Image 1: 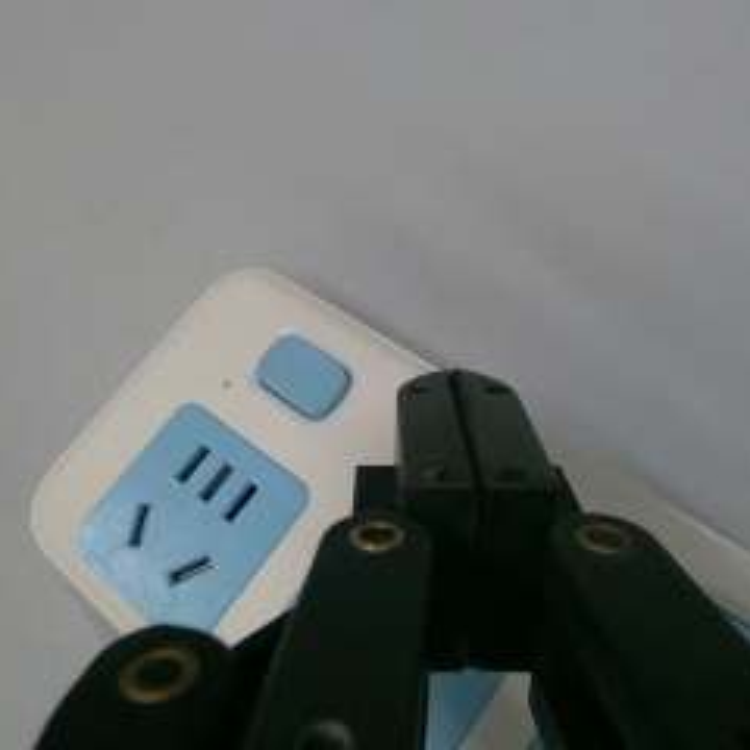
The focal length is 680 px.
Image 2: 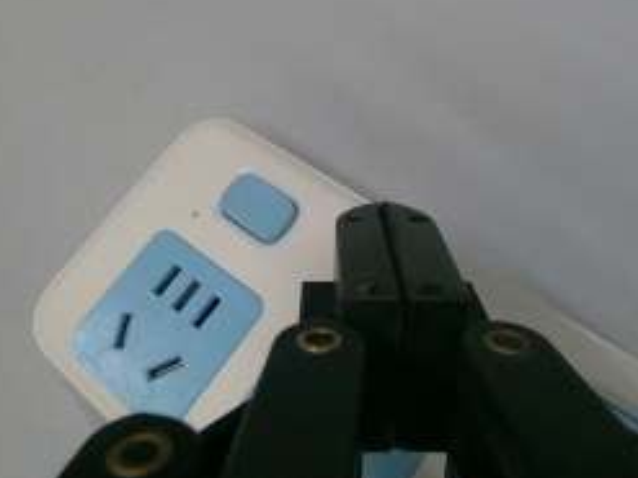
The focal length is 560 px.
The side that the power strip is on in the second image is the left.
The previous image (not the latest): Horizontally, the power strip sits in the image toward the left.
